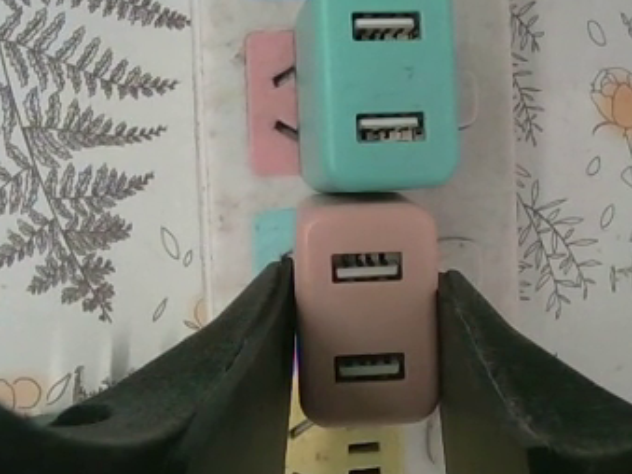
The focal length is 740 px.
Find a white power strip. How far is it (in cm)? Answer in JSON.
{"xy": [476, 23], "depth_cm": 18.1}
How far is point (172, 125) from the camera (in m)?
0.197
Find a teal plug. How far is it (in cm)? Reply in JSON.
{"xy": [371, 83], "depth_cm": 13.0}
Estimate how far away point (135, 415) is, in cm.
7.5
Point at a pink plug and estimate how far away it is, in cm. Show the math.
Position in the image: (368, 314)
Edge pixels: (365, 196), (365, 422)
Apparent size = 422 − 196 = 226 px
Real size ≈ 4.0 cm
Distance = focal length × real size ÷ apparent size = 740 × 4.0 ÷ 226 = 13.1 cm
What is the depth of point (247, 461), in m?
0.063
